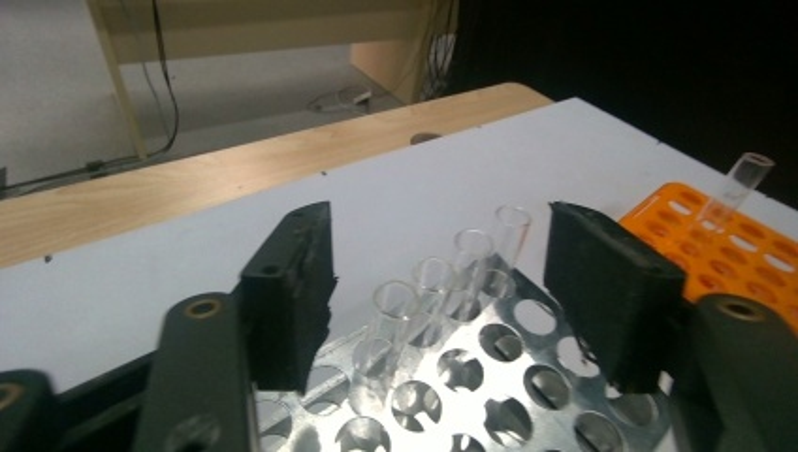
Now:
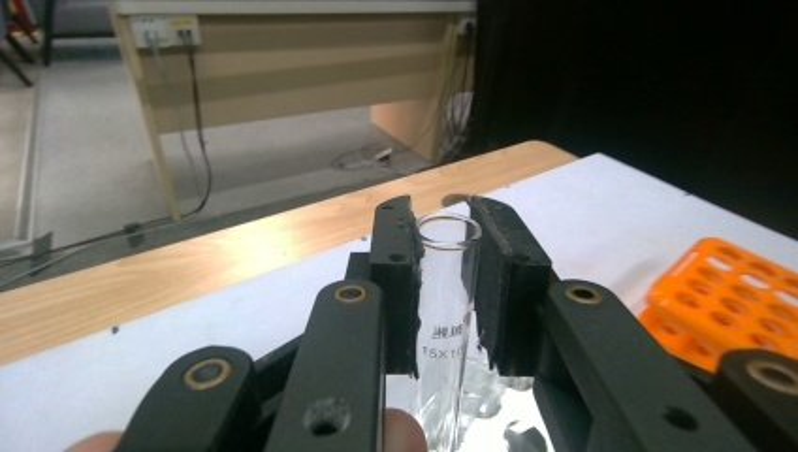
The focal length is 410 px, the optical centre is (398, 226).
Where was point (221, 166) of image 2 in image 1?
[189, 104]
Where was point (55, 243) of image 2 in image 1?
[10, 180]
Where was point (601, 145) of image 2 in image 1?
[583, 95]
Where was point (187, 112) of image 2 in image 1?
[148, 40]
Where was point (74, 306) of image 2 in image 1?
[4, 234]
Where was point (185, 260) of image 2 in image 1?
[132, 191]
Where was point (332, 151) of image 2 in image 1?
[308, 92]
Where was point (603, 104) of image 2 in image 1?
[588, 51]
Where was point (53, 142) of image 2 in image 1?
out of view
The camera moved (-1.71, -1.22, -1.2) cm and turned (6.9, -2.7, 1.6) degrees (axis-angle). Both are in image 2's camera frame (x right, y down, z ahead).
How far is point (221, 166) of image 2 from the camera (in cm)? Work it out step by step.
Match in image 1: (189, 104)
Lens distortion: small
Without the rotation = (189, 104) rotated by (-6.9, 2.7, -1.6) degrees = (215, 163)
Disparity in x = 215 - 221 = -6 px, too small to triangulate
Depth: about 181.1 cm
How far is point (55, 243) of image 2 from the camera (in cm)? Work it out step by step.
Match in image 1: (10, 180)
Lens distortion: small
Without the rotation = (10, 180) rotated by (-6.9, 2.7, -1.6) degrees = (46, 241)
Disparity in x = 46 - 55 = -9 px, too small to triangulate
Depth: about 134.2 cm
